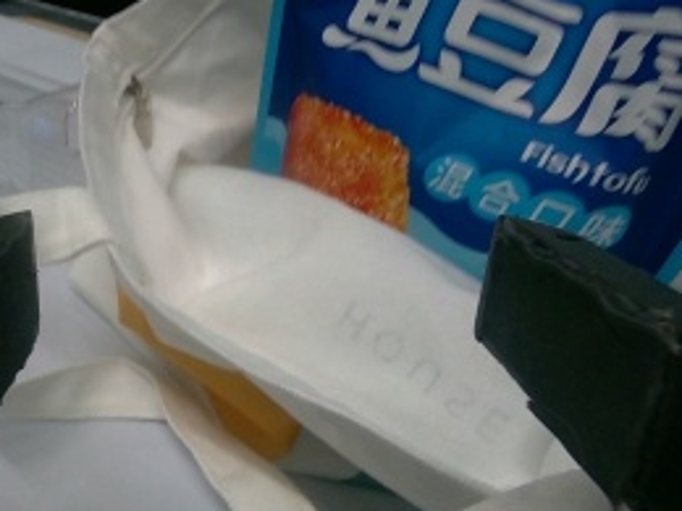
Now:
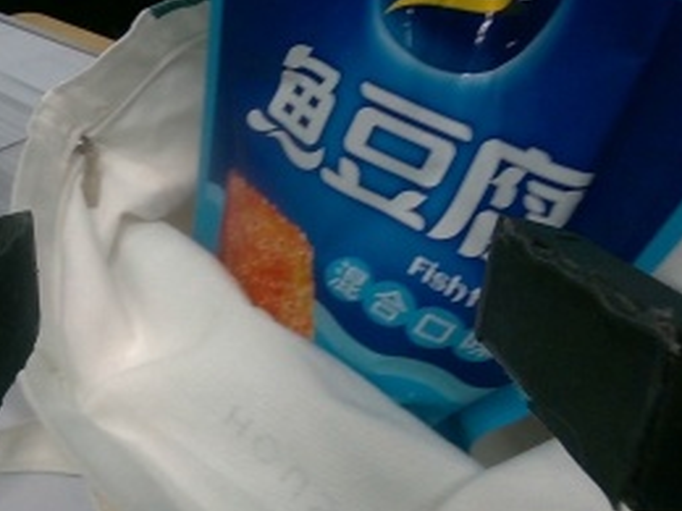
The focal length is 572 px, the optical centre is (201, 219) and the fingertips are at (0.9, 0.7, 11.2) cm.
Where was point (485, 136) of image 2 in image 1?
[599, 12]
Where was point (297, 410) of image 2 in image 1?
[424, 299]
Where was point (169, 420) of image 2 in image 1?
[273, 329]
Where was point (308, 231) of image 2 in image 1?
[402, 135]
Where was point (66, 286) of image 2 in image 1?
[134, 217]
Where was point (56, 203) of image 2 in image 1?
[112, 137]
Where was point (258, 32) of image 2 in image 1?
out of view
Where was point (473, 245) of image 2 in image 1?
[592, 123]
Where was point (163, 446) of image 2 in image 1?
[273, 353]
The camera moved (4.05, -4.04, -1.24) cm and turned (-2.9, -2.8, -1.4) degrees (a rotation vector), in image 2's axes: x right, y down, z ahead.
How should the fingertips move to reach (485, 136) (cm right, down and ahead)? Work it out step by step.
In image 1: (599, 12)
Lens distortion: small
Without the rotation = (599, 12) rotated by (2.9, 2.8, 1.4) degrees = (656, -19)
Parallax in x = 656 - 485 = 171 px
Pixels from centre = 656 - 201 = 455 px
Depth = (focal length * move right - pixels from centre * move ahead) / parallax = (572 * 4.05 - 455 * (-1.24)) / 171 = (2316.6 - (-564.2)) / 171 = 2880.8 / 171 = 16.8 cm
Right of the camera = (x - centre x) * depth / focal length = (485 - 201) * 16.8 / 572 = 8.3 cm
Down from the camera = (y - centre y) * depth / focal length = (136 - 219) * 16.8 / 572 = -2.4 cm
Offset = (right, down, depth) - fingertips = (8.3, -2.4, 16.8) - (0.9, 0.7, 11.2) = (7.4, -3.1, 5.6) cm
Would closing now pinch that exact spot? no
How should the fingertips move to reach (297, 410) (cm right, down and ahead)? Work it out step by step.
In image 1: (424, 299)
Lens distortion: small
Without the rotation = (424, 299) rotated by (2.9, 2.8, 1.4) degrees = (454, 277)
Parallax in x = 454 - 297 = 157 px
Pixels from centre = 454 - 201 = 253 px
Depth = (focal length * move right - pixels from centre * move ahead) / parallax = (572 * 4.05 - 253 * (-1.24)) / 157 = (2316.6 - (-313.72)) / 157 = 2630.32 / 157 = 16.8 cm
Right of the camera = (x - centre x) * depth / focal length = (297 - 201) * 16.8 / 572 = 2.8 cm
Down from the camera = (y - centre y) * depth / focal length = (410 - 219) * 16.8 / 572 = 5.6 cm
Offset = (right, down, depth) - fingertips = (2.8, 5.6, 16.8) - (0.9, 0.7, 11.2) = (1.9, 4.9, 5.6) cm
Would closing now pinch that exact spot? no
